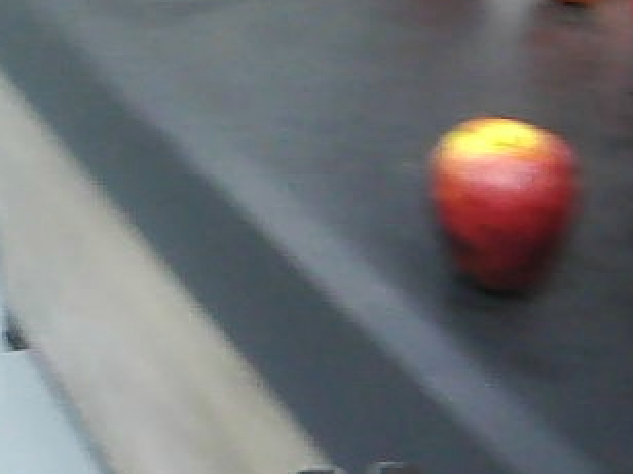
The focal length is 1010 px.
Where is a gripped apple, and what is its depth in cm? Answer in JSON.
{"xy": [506, 189], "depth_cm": 49.8}
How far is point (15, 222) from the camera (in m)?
1.190
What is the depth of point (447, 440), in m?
0.374
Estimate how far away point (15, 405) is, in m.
1.429
